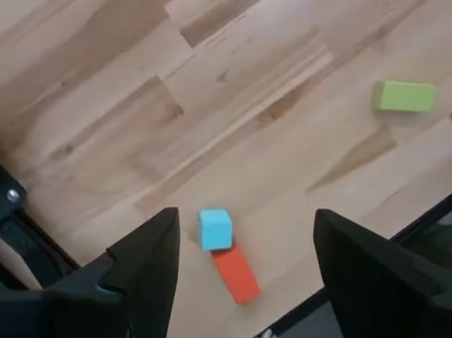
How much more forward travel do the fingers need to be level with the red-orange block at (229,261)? 0.213 metres.
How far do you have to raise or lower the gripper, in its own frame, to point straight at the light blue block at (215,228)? 0.122 metres down.
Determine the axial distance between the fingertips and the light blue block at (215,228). 0.211 metres.
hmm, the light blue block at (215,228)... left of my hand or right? Left.
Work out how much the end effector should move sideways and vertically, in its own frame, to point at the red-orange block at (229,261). 0.005 metres left, 0.162 metres down.
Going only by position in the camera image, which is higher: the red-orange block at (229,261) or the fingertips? The fingertips.
